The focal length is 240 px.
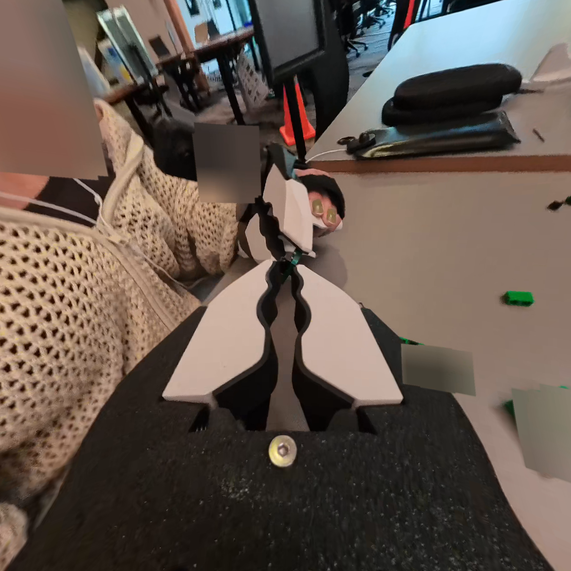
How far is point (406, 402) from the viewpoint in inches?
2.46

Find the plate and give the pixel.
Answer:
(296, 259)

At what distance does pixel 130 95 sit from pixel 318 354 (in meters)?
2.249

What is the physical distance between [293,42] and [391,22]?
5.853 meters

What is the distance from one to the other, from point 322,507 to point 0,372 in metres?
0.222

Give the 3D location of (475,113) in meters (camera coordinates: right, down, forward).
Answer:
(0.305, -0.276, 0.384)

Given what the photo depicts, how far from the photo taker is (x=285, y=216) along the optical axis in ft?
0.512

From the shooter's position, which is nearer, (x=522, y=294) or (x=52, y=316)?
(x=52, y=316)

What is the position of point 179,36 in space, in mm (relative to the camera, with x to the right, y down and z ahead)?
(-1832, -4312, 4152)

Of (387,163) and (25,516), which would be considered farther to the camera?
(387,163)

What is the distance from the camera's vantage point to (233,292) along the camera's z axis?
102mm

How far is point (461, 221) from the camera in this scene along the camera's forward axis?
284 millimetres

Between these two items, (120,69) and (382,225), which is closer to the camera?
(382,225)

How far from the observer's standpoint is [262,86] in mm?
2619

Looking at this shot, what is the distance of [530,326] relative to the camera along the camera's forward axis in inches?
7.71

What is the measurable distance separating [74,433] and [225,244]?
0.248 metres

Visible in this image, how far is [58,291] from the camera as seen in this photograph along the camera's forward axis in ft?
0.603

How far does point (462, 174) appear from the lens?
337 mm

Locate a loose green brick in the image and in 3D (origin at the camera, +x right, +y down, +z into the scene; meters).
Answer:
(519, 299), at (0.198, 0.012, 0.203)
